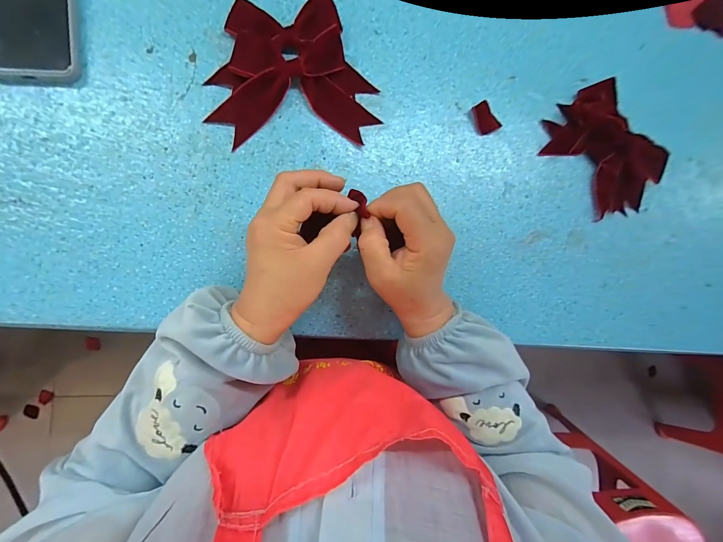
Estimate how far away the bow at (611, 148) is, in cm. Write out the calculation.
Edges: (559, 103), (637, 211)
Actual span ~ 15.1 cm
Span in pixels = sqrt((637 - 559)**2 + (211 - 103)**2) = 133 px
Focal length ~ 330 px
Depth = focal length * actual span / span in pixels = 330 * 15.1 / 133 = 37.5 cm
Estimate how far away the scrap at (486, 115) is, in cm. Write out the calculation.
Edges: (475, 105), (492, 133)
Actual span ~ 3.6 cm
Span in pixels = sqrt((492 - 475)**2 + (133 - 105)**2) = 33 px
Depth = focal length * actual span / span in pixels = 330 * 3.6 / 33 = 36.0 cm
